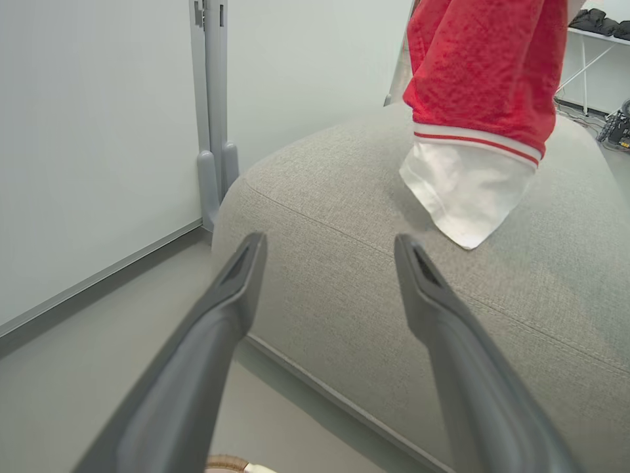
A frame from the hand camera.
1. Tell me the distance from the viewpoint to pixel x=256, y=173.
428 mm
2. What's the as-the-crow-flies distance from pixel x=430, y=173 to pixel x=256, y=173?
225 mm
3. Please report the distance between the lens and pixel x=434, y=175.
322 mm
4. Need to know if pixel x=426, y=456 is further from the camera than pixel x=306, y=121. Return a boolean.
false
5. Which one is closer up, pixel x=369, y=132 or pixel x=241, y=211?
pixel x=241, y=211
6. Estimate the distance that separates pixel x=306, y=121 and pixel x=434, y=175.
704 mm
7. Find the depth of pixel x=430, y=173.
323 mm
